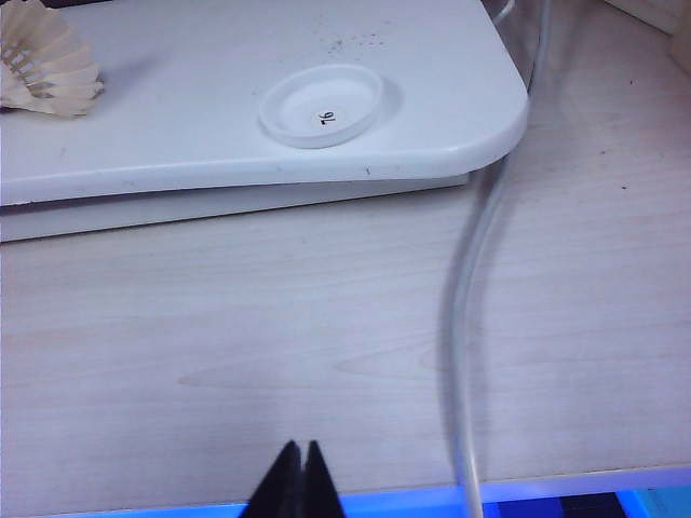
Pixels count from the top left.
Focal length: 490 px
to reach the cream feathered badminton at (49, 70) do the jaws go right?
Nope
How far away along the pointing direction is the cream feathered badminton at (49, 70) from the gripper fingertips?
It's 239 millimetres.
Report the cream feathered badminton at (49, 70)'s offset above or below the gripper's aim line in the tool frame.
It's 24 millimetres up.
